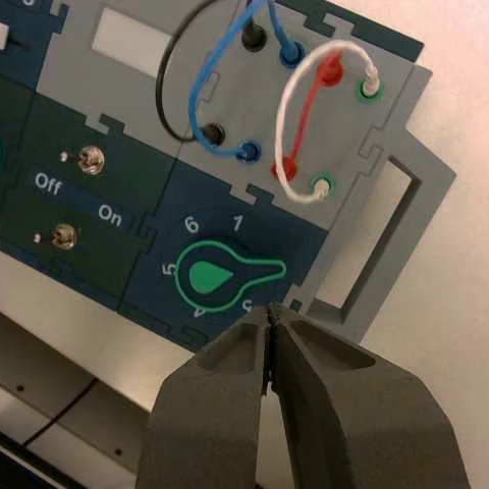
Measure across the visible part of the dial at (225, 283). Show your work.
Physical size ~ 3.9 cm
Opposite edges: (216, 312), (236, 252)
Size in the image = sqrt((236 - 216)**2 + (312 - 252)**2) = 63 px
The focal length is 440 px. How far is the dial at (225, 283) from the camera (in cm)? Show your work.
Distance = focal length * physical size / size in the image = 440 * 3.9 / 63 = 27.2 cm
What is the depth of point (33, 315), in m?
0.39
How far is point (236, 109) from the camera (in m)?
0.25
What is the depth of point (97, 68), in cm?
25.8
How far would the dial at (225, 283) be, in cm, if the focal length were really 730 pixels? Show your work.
Distance = focal length * physical size / size in the image = 730 * 3.9 / 63 = 45.2 cm
